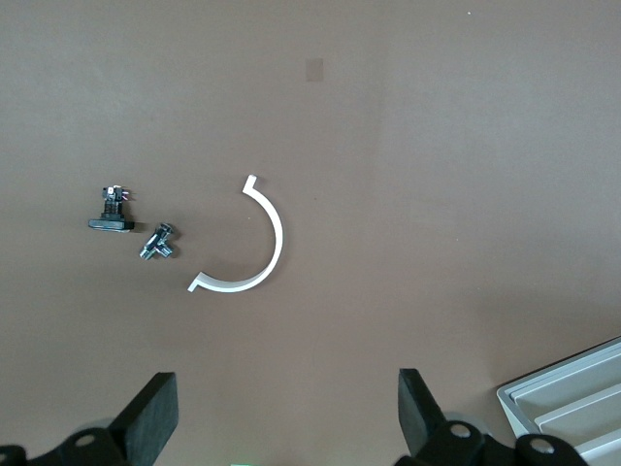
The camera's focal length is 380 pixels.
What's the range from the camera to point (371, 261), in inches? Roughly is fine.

22

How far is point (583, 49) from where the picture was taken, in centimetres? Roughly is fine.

50

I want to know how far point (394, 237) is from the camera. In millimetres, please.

556

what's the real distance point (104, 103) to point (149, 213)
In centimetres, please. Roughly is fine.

16

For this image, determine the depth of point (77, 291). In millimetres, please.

580

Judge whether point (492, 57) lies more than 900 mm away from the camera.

no

